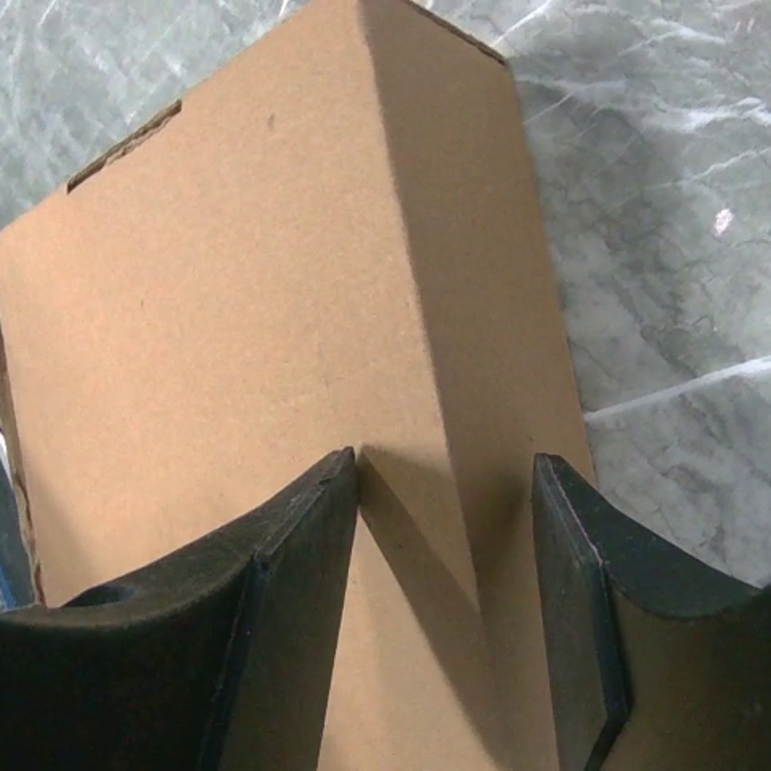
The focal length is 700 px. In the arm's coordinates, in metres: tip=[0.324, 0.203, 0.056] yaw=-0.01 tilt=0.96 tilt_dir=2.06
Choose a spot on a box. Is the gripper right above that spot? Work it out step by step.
Box: pixel (273, 288)
Going straight down, the gripper lands at: (446, 469)
Offset right in the image ≈ -0.034 m
Offset up in the image ≈ 0.039 m
Image right, in the arm's axes = (cos(yaw), sin(yaw)) = (cos(-0.01), sin(-0.01)) = (1.000, -0.010)
Image up, in the arm's axes = (-sin(yaw), cos(yaw)) = (0.010, 1.000)
Move = offset right × image right + offset up × image up = -0.034 × (1.000, -0.010) + 0.039 × (0.010, 1.000) = (-0.034, 0.039) m
New position = tip + move = (0.324, 0.203) + (-0.034, 0.039) = (0.290, 0.242) m
Length of the move = √((-0.034)² + 0.039²) = 0.052 m
Lined up (within 0.02 m)? 0.052 ≥ 0.02, so no
